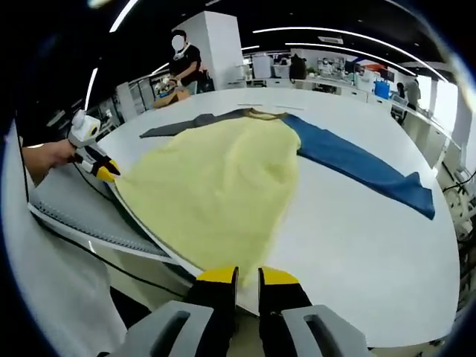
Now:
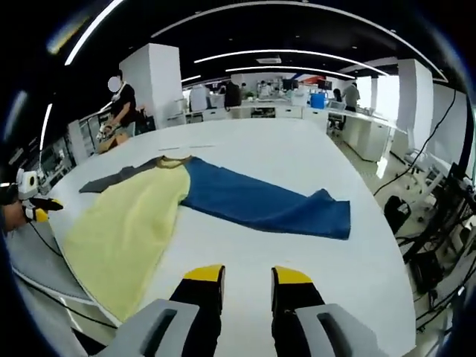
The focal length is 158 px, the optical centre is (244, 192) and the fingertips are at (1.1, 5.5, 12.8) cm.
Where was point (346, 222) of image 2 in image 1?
[431, 206]
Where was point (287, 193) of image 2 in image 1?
[388, 167]
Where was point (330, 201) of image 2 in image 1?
[419, 185]
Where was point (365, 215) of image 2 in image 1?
[440, 206]
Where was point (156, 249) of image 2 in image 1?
[281, 193]
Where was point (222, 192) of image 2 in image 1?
[335, 151]
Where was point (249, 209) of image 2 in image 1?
[364, 172]
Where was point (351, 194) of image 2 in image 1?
[429, 185]
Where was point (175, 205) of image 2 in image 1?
[295, 152]
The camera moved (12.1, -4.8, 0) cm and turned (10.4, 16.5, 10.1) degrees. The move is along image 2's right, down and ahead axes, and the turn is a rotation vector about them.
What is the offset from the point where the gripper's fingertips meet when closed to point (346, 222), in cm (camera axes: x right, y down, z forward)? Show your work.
In image 1: (431, 206)
Lens distortion: too large to triangulate
Depth: about 20.7 cm
Right of the camera: about 16.0 cm
Down from the camera: about 4.7 cm
From the fingertips = (right, down, depth) - fingertips = (16.0, 4.7, 20.7) - (1.1, 5.5, 12.8) = (14.9, -0.8, 7.9) cm
Between the fingers? no
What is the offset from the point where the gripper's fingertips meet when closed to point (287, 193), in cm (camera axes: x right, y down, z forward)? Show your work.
In image 1: (388, 167)
Lens distortion: too large to triangulate
Depth: about 28.7 cm
Right of the camera: about 8.1 cm
Down from the camera: about 0.1 cm
From the fingertips = (right, down, depth) - fingertips = (8.1, 0.1, 28.7) - (1.1, 5.5, 12.8) = (7.0, -5.4, 15.9) cm
Between the fingers? no
